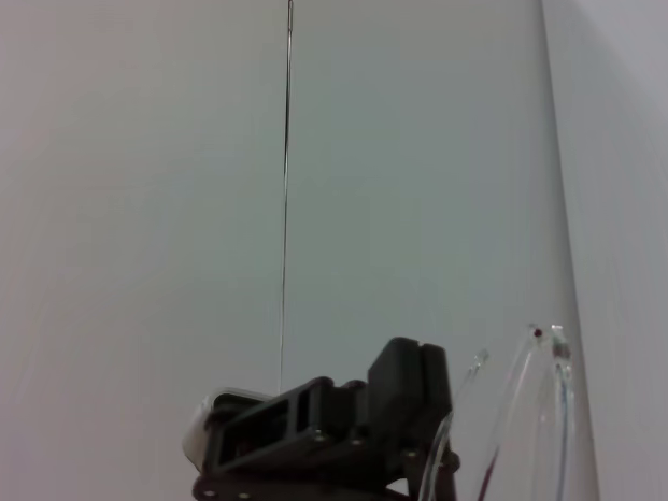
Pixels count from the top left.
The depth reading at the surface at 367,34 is 81.7 centimeters.
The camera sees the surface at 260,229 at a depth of 74.1 centimeters.
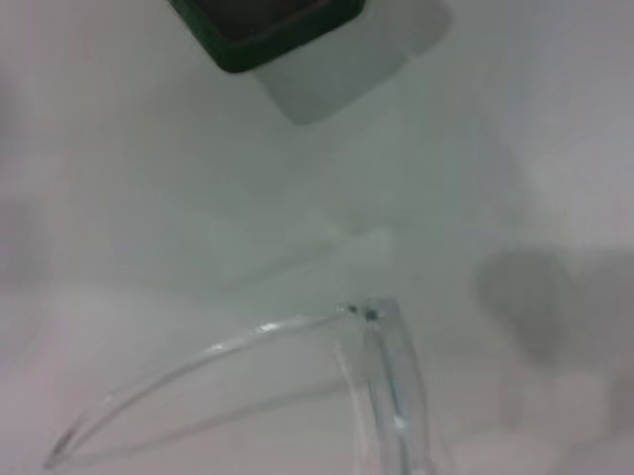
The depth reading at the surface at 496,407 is 26.4 centimeters.
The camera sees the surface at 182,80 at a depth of 31.0 centimeters.
